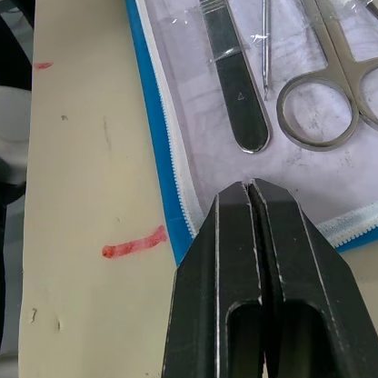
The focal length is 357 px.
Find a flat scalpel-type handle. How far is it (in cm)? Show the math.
Position in the image: (232, 74)
Opposite edges: (213, 57), (241, 50)
Apparent size = √((241 − 213)² + (57 − 50)²) = 29 px
Actual size ≈ 1.0 cm
Distance from the camera = focal length × actual size ÷ apparent size = 357 × 1.0 ÷ 29 = 12.3 cm
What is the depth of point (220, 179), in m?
0.107
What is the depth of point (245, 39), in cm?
13.0
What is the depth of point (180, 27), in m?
0.140
